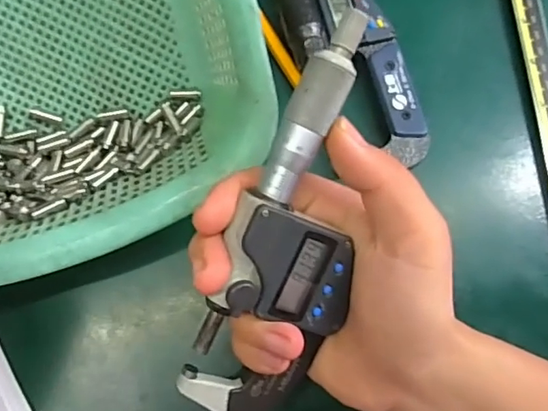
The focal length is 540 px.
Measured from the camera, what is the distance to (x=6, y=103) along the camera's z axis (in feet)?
0.942

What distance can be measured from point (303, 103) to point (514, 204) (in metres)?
0.164

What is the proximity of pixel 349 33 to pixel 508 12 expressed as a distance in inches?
6.91

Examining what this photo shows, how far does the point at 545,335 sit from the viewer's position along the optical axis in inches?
11.41

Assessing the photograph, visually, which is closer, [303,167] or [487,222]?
[303,167]

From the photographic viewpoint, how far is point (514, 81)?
1.025 feet

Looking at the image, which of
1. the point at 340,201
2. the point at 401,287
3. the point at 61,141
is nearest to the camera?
the point at 401,287

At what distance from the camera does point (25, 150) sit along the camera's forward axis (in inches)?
11.15

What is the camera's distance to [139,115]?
0.294m

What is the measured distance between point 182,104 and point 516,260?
0.657 feet

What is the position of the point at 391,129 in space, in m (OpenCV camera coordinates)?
(0.063, -0.041, 0.295)

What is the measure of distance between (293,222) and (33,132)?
0.173 meters

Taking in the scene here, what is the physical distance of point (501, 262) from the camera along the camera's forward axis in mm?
296

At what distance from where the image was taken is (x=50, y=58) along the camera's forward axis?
28.8cm

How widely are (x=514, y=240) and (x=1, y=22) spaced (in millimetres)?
298

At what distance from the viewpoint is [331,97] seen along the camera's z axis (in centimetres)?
19.4

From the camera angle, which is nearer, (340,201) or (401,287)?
(401,287)

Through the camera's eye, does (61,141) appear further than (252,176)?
Yes

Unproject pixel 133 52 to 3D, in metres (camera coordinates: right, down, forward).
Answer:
(-0.075, -0.081, 0.287)

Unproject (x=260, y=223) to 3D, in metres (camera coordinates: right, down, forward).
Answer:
(-0.005, 0.007, 0.190)

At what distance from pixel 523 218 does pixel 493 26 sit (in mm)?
114

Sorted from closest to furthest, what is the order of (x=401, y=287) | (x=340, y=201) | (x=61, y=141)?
(x=401, y=287) < (x=340, y=201) < (x=61, y=141)

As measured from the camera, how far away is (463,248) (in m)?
0.300
